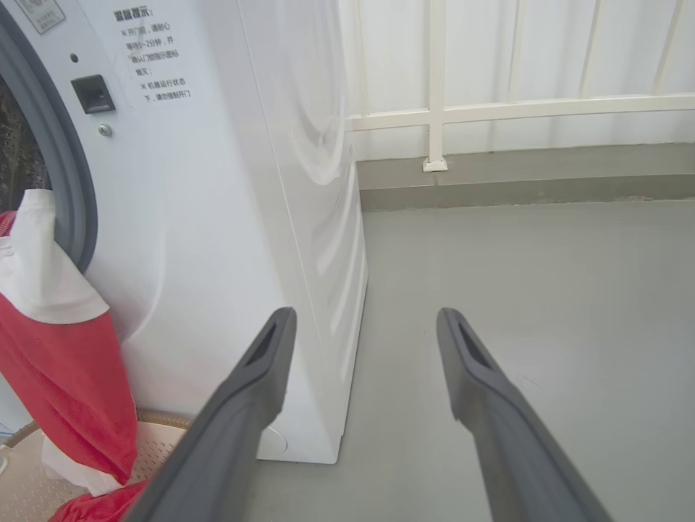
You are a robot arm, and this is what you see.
1. does the surface at (x=297, y=177) exceed 20 centimetres in distance from the camera
yep
2. How much is the distance from the surface at (x=297, y=177) to the surface at (x=511, y=132)?
104.7 centimetres
3. What distance is the surface at (x=689, y=330) from the camera at?
58.1 centimetres
